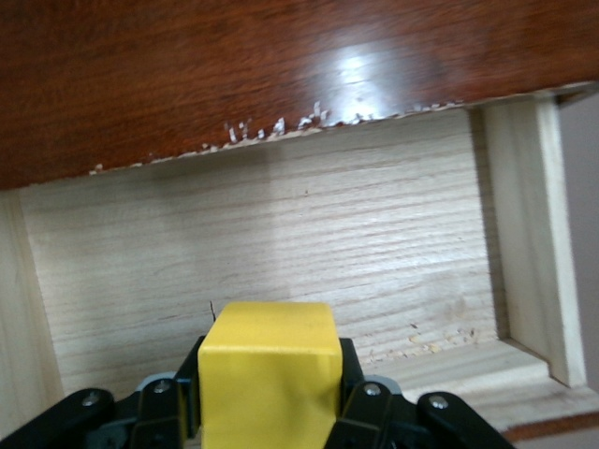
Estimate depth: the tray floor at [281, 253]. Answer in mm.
237 millimeters
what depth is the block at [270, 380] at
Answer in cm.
12.3 centimeters
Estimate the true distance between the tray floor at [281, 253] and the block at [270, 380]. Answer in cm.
11.9 centimeters
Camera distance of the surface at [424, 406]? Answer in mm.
106 millimeters
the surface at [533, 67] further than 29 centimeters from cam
No
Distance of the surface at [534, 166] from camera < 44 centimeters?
Yes
